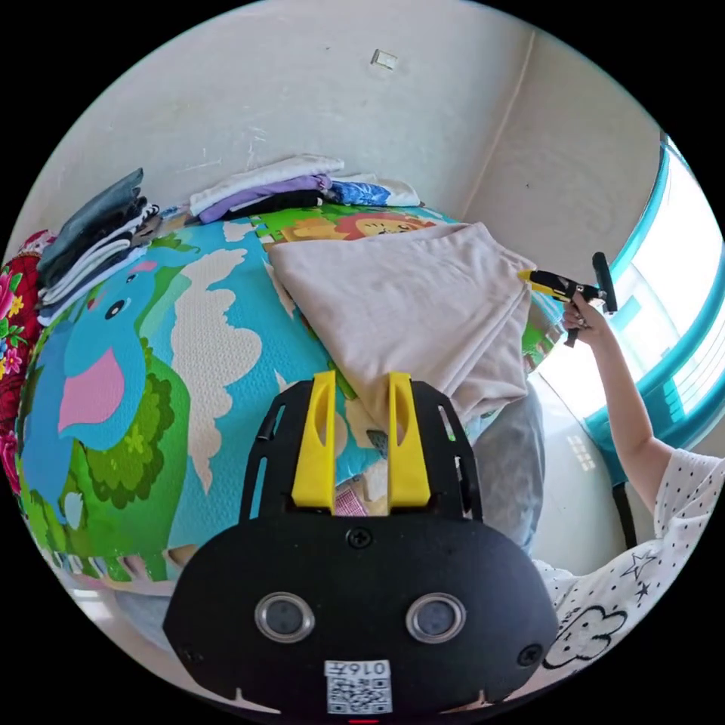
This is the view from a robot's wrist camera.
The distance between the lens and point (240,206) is 43.0 centimeters.
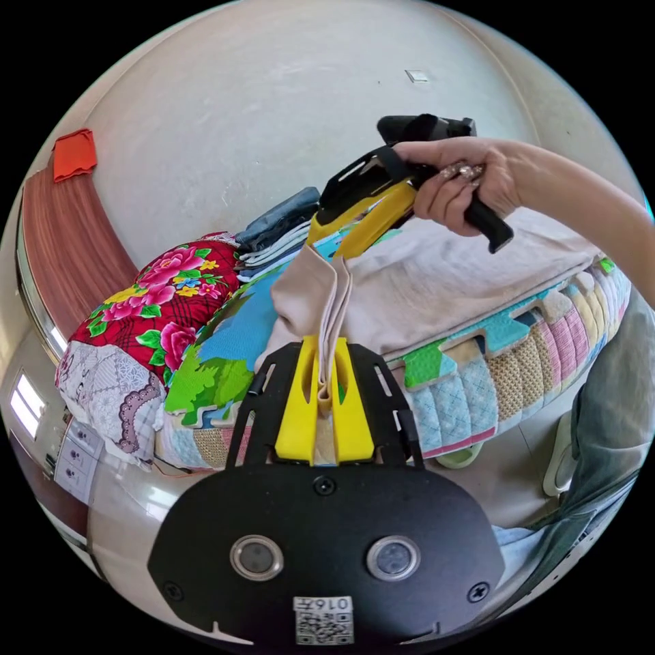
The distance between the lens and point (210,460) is 26.3 centimeters.
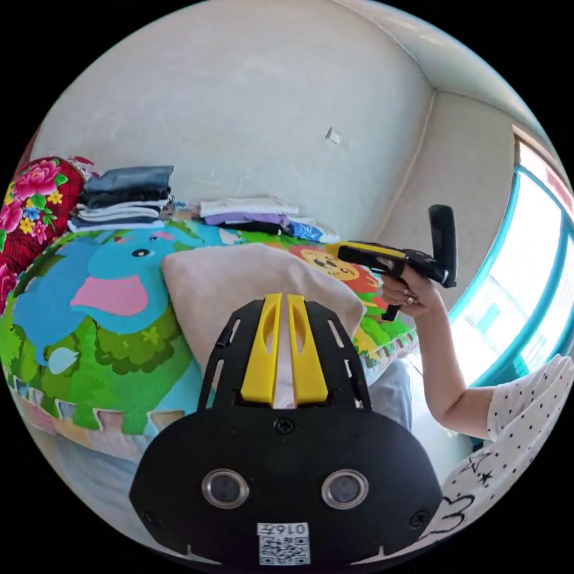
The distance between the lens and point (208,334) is 21.7 centimeters.
